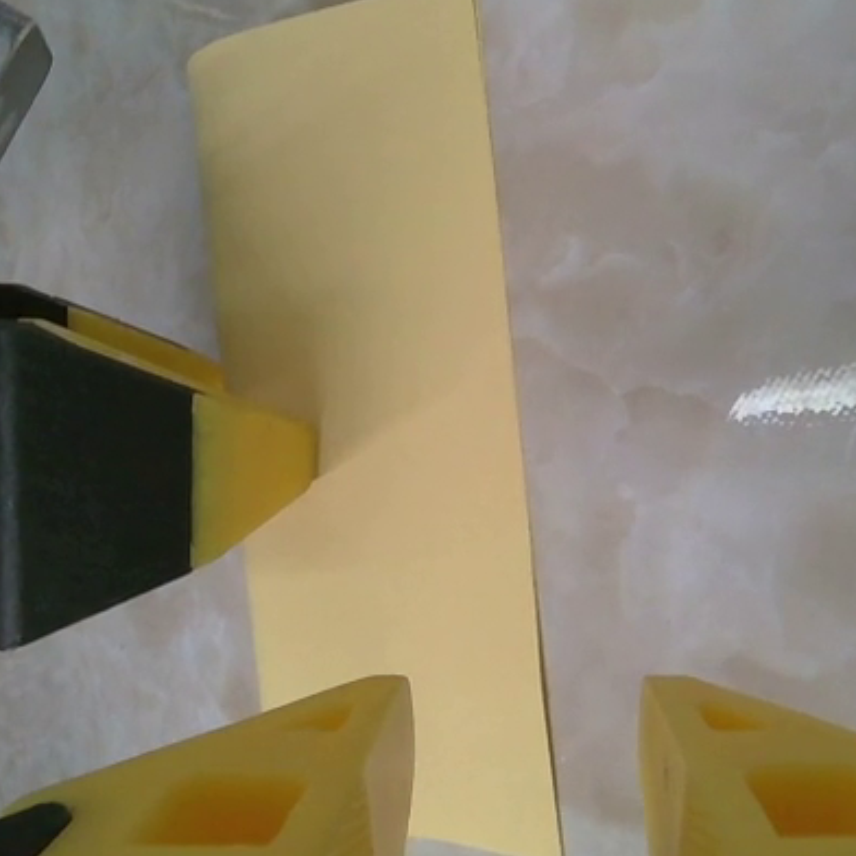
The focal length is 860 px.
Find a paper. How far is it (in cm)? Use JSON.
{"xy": [350, 193], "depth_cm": 21.5}
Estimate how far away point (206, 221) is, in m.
0.269
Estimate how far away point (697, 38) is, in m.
0.143
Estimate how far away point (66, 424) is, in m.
0.152
